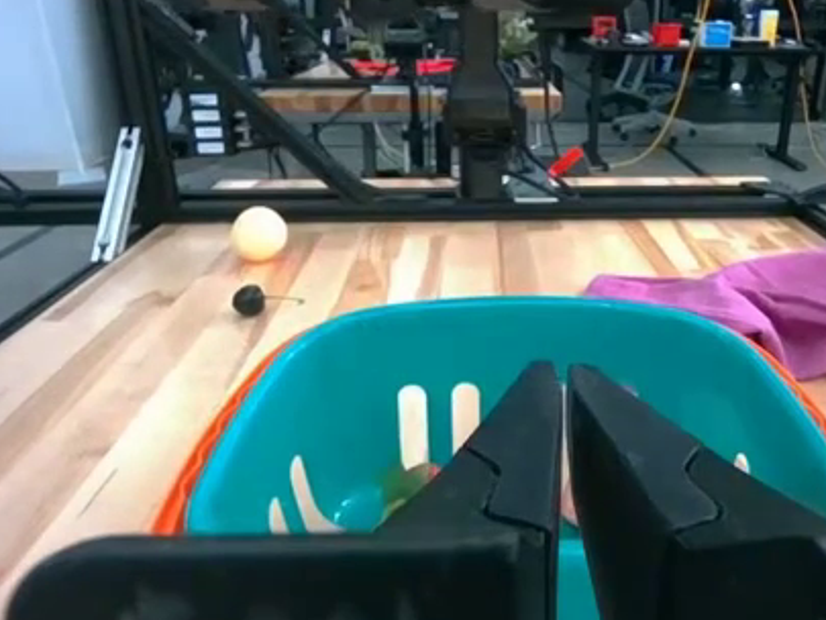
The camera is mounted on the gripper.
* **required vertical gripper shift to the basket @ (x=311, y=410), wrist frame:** Down: 11 cm
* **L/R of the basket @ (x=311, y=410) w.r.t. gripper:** Left
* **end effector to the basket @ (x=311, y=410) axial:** 17 cm
